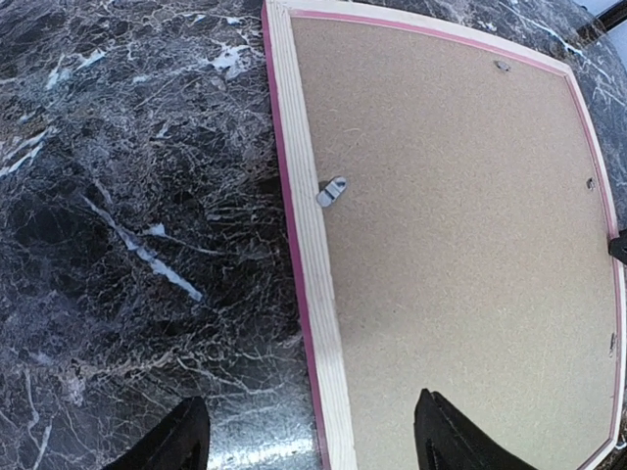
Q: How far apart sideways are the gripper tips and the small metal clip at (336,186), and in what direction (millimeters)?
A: Right: 13 millimeters
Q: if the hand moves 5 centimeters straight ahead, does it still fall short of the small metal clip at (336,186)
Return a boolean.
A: True
